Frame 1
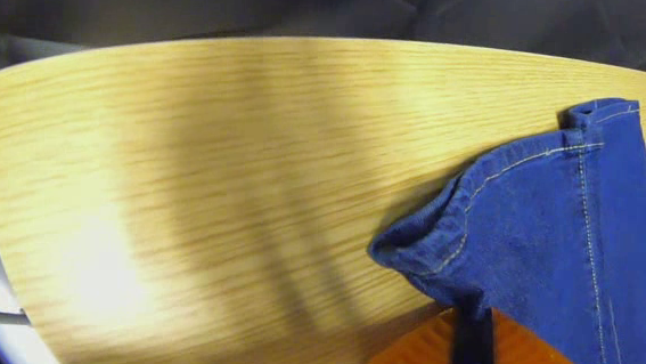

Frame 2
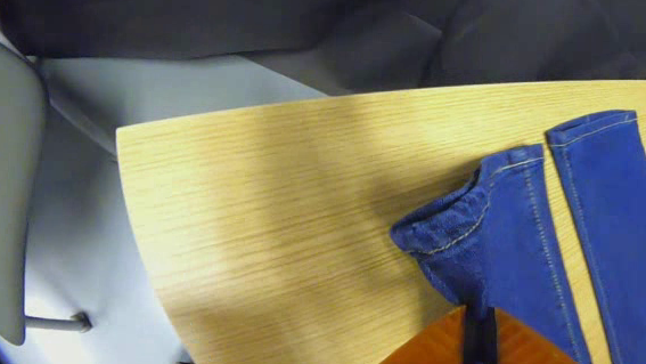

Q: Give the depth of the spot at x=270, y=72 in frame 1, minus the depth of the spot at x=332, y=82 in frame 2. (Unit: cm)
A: -94.1 centimeters
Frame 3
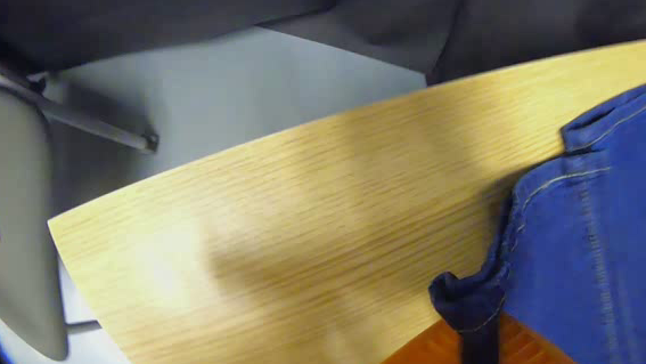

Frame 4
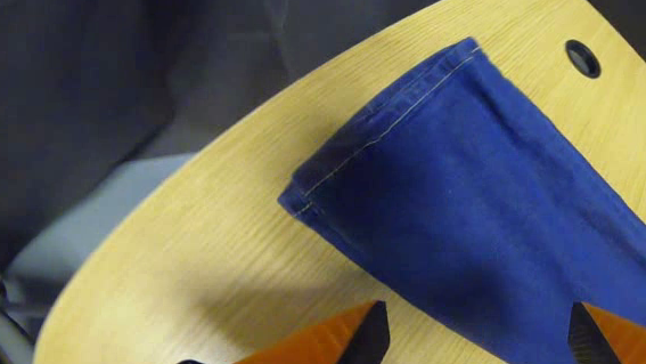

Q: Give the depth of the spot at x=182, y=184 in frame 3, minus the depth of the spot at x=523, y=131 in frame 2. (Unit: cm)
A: -7.6 centimeters
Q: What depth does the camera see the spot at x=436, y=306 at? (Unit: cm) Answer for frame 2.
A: about 20.5 centimeters
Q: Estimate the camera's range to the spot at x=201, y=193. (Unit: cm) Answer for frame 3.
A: about 17.7 centimeters
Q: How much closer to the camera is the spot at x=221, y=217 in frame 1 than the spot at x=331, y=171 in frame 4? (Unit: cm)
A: 10.4 centimeters
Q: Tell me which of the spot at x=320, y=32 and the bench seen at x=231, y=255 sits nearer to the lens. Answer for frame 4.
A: the bench seen at x=231, y=255
